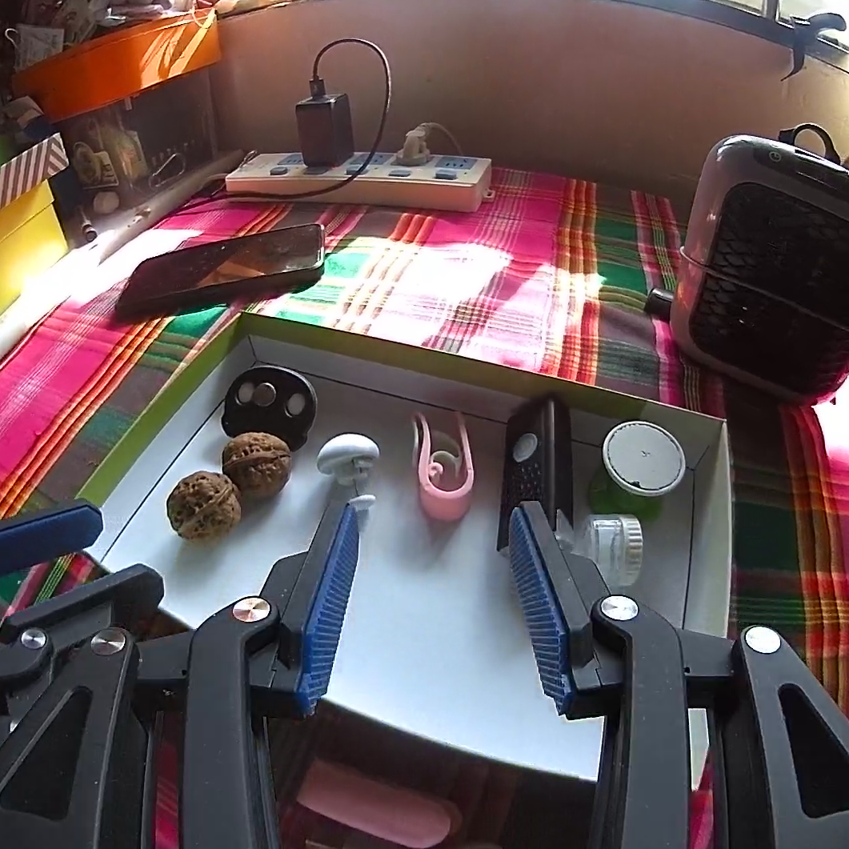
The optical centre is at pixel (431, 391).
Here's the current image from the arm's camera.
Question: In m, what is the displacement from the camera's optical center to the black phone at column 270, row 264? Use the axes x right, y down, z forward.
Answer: [-0.110, -0.088, 0.322]

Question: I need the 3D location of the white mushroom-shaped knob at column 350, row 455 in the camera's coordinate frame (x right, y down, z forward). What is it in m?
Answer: [-0.031, 0.025, 0.191]

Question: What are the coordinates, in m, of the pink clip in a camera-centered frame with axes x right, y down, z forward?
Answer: [0.006, 0.032, 0.199]

